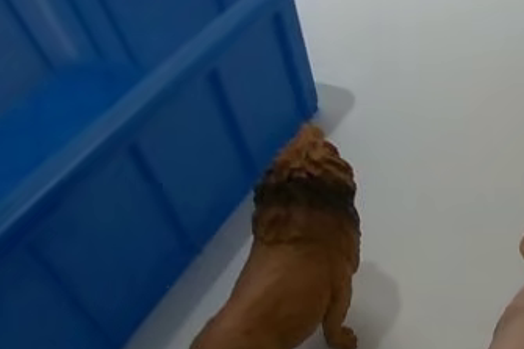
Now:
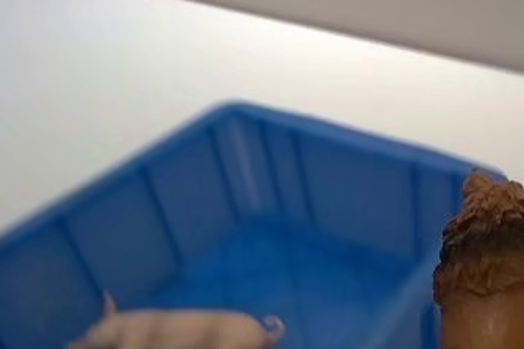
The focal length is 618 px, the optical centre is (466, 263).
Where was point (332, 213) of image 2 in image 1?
[148, 45]
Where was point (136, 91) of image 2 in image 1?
out of view
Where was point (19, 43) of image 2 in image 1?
out of view
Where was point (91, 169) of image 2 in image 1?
out of view
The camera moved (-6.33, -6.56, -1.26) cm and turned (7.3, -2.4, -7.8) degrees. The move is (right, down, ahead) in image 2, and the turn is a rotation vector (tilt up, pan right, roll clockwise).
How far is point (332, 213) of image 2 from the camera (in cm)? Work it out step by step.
Same point in image 1: (148, 45)
Lens distortion: small
Without the rotation = (148, 45) rotated by (-7.3, 2.4, 7.8) degrees = (217, 97)
Parallax in y = 97 - 213 = -116 px
Pixels from centre = 97 - 263 = -166 px
Depth = (focal length × move down - pixels from centre × move ahead) / parallax = (618 × (-6.56) - (-166) × (-1.26)) / (-116) = (-4054.08 - 209.16) / (-116) = -4263.24 / (-116) = 36.8 cm
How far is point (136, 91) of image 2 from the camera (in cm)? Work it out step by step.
Same point in image 1: out of view, so can't triangulate
Depth ≈ 50.8 cm
